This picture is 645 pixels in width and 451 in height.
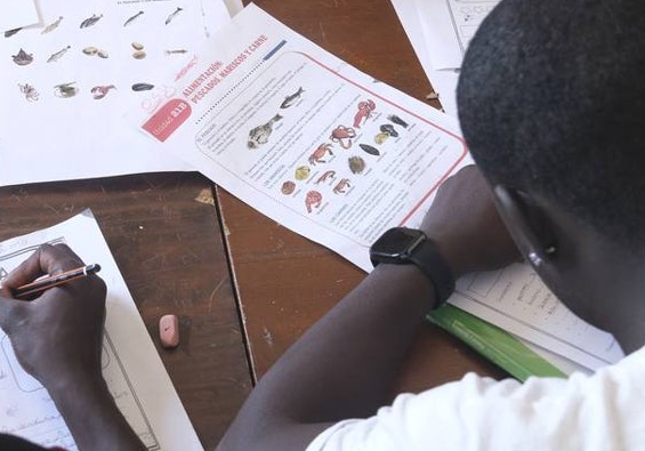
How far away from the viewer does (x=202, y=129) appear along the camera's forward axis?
3.37 feet

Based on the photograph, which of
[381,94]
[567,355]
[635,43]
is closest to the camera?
[635,43]

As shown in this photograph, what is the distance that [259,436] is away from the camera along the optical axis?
78 cm

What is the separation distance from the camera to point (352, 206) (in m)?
0.99

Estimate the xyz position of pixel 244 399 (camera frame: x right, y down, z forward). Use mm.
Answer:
(-67, 150, 849)

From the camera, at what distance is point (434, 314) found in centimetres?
92

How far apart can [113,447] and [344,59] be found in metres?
0.53

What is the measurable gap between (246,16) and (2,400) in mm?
536

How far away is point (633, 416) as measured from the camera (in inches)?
24.6

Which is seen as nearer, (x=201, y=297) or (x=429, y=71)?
(x=201, y=297)

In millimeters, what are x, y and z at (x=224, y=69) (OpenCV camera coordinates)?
(-108, -170, 1083)

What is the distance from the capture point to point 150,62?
108cm

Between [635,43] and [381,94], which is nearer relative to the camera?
[635,43]

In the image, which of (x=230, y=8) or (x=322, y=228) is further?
(x=230, y=8)

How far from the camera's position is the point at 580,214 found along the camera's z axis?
709 mm

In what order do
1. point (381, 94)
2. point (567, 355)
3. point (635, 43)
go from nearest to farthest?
point (635, 43), point (567, 355), point (381, 94)

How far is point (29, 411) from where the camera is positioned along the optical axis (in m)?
0.81

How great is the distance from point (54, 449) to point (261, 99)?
1.68 ft

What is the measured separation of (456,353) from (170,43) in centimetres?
47

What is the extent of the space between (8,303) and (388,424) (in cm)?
37

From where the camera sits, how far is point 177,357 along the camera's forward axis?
865 mm

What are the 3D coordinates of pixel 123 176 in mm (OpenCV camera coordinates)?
(-200, -50, 984)

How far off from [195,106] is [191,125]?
26 mm
